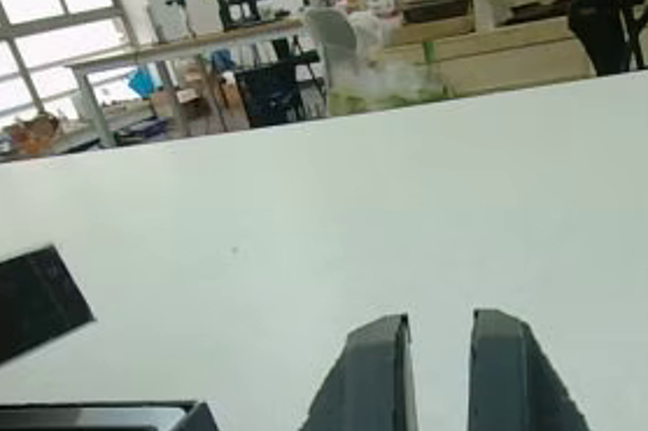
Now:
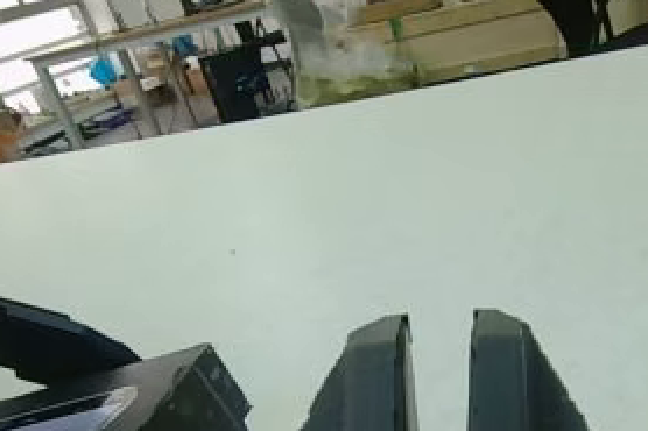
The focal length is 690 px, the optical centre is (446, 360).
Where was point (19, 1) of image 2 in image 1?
[65, 10]
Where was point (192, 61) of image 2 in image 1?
[228, 76]
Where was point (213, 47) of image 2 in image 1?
[249, 63]
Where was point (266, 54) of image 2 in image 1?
[301, 72]
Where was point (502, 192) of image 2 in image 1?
[516, 203]
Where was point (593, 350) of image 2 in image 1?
[595, 364]
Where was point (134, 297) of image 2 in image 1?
[134, 291]
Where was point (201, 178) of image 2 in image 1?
[218, 180]
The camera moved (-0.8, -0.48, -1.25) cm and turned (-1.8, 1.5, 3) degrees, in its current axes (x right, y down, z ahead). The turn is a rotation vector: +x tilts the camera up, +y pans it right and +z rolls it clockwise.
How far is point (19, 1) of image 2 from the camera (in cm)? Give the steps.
Same point in image 1: (65, 10)
Lens distortion: small
With the camera's turn undone = (65, 10) rotated by (1.8, -1.5, -3) degrees = (15, -2)
Disparity in x = 15 - 19 = -4 px, too small to triangulate
Estimated depth ≈ 420.4 cm
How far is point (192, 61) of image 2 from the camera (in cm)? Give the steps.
Same point in image 1: (228, 76)
Lens distortion: small
With the camera's turn undone = (228, 76) rotated by (1.8, -1.5, -3) degrees = (189, 60)
Disparity in x = 189 - 192 = -3 px, too small to triangulate
Estimated depth ≈ 354.1 cm
